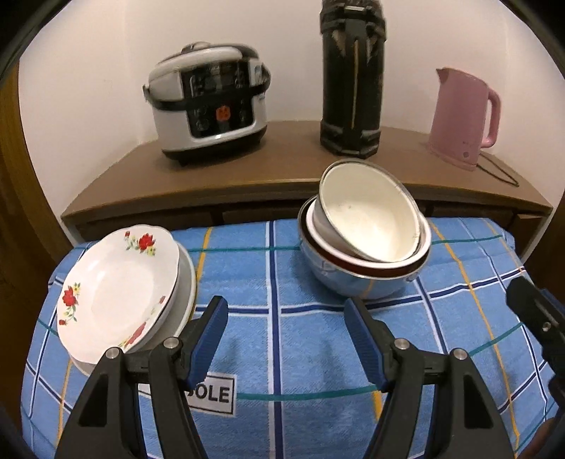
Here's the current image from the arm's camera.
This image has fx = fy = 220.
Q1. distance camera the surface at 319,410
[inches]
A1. About 4.9 in.

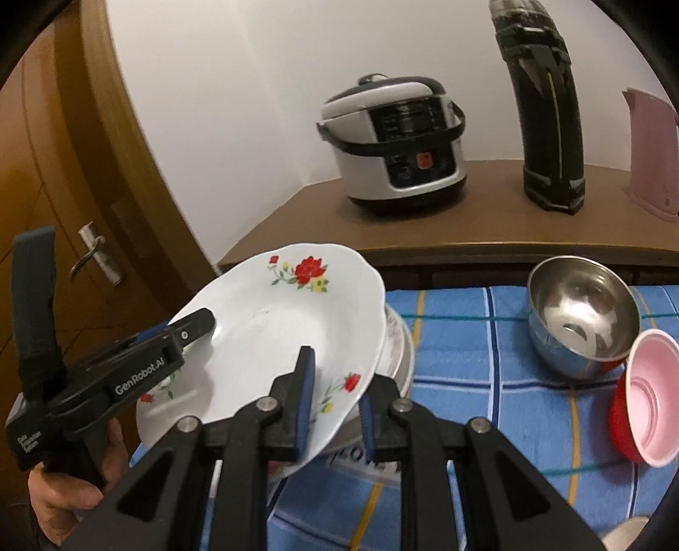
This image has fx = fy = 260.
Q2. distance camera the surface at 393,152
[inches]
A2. About 11.6 in.

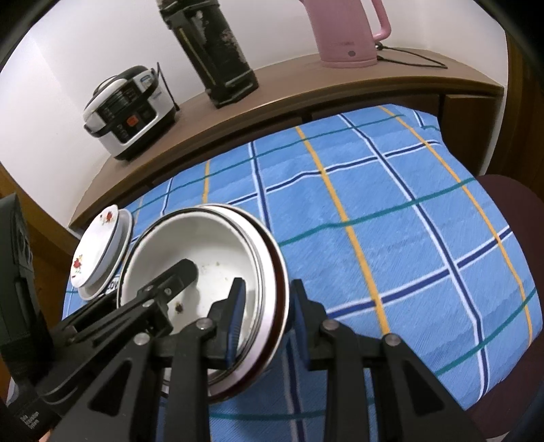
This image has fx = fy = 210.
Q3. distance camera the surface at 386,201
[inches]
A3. About 7.3 in.

